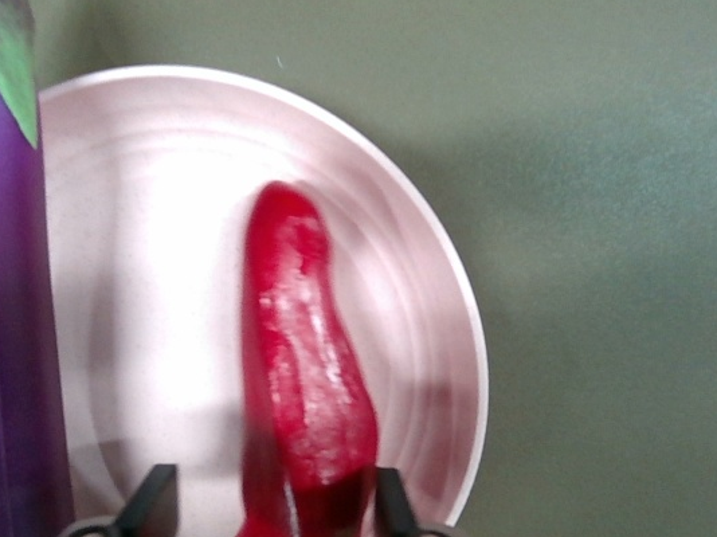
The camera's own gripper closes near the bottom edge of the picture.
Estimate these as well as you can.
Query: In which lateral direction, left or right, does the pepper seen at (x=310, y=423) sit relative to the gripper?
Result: right
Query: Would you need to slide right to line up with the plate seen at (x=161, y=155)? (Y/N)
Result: N
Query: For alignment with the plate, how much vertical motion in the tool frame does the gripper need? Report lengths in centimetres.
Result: up: 11.4 cm
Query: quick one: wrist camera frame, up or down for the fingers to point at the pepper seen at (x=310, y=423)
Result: up
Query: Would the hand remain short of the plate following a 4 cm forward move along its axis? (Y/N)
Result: N
